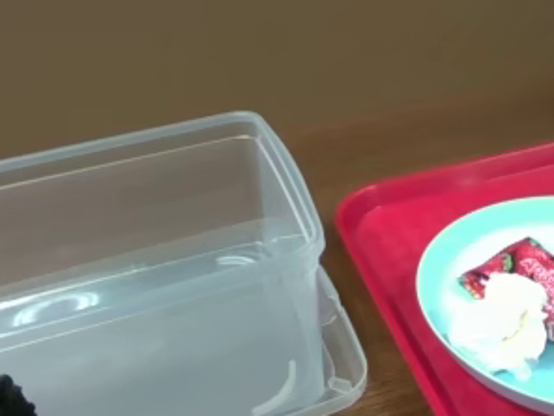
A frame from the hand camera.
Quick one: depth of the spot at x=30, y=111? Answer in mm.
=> 570 mm
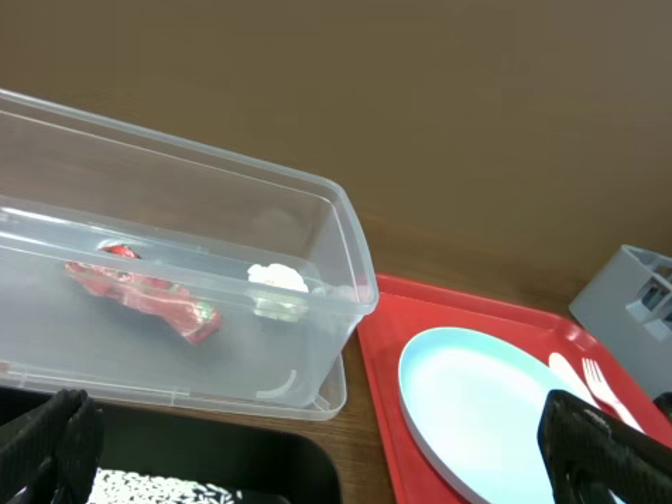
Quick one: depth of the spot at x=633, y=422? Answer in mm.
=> 414 mm
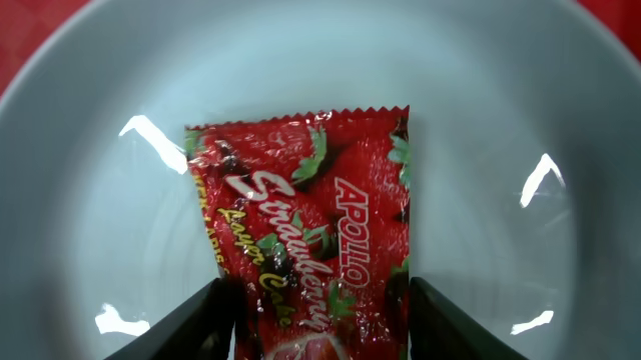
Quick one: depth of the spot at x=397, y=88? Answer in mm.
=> 92 mm
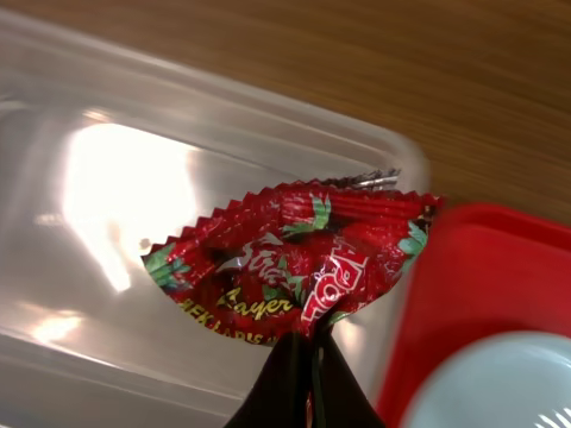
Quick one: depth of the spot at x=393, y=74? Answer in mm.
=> 296 mm
